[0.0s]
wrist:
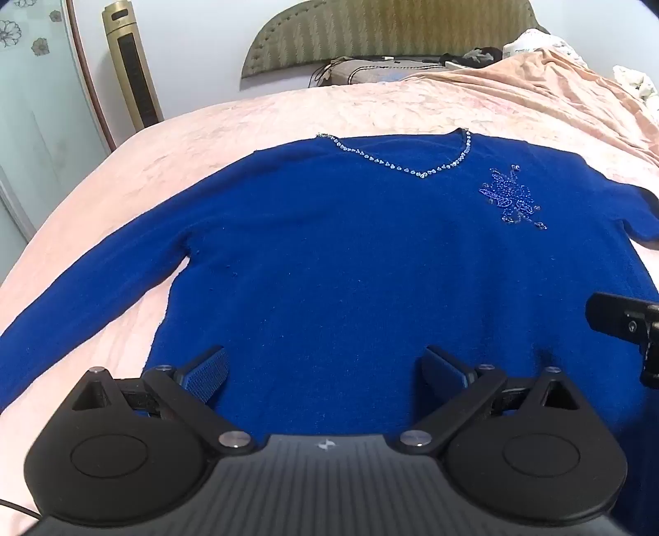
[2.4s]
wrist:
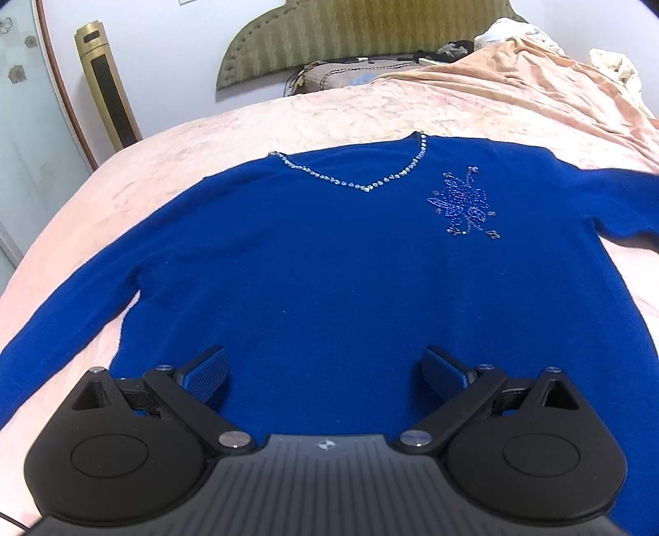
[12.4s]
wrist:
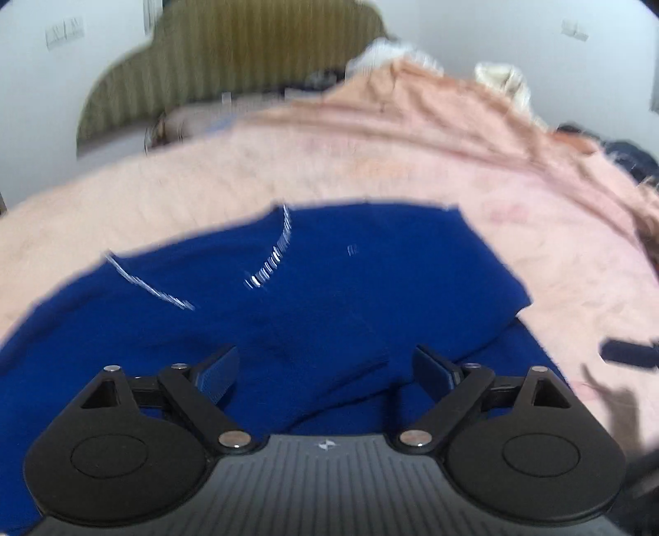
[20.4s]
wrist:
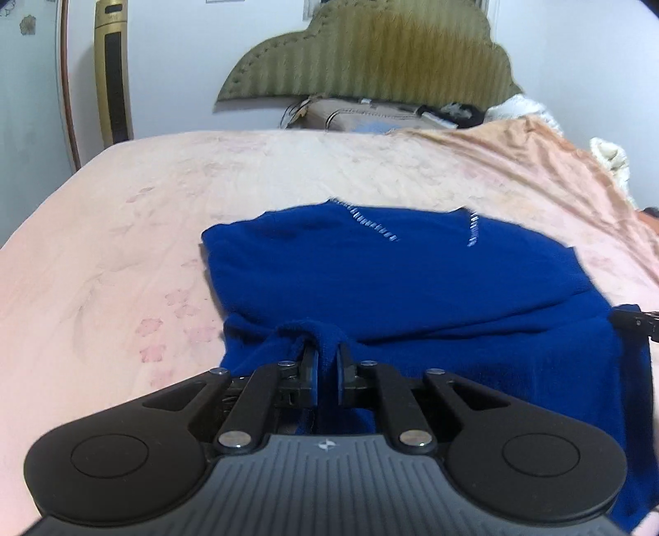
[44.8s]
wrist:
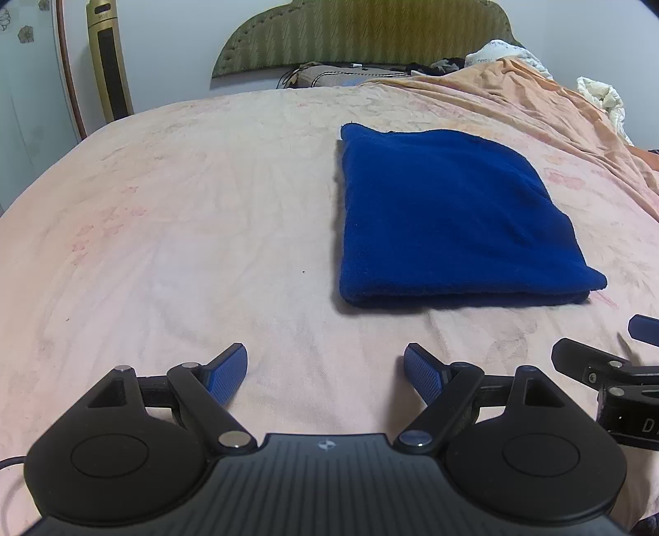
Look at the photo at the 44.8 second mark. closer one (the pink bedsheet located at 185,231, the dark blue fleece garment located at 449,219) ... The dark blue fleece garment.
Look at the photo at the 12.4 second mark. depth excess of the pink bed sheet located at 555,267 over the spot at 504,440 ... 0.19 m.
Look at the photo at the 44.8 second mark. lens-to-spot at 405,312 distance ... 0.18 m.
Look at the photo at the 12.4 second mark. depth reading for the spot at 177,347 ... 0.18 m.
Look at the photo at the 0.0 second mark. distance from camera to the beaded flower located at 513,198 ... 0.24 m.
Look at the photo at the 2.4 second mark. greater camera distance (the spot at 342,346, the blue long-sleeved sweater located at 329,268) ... The blue long-sleeved sweater located at 329,268.
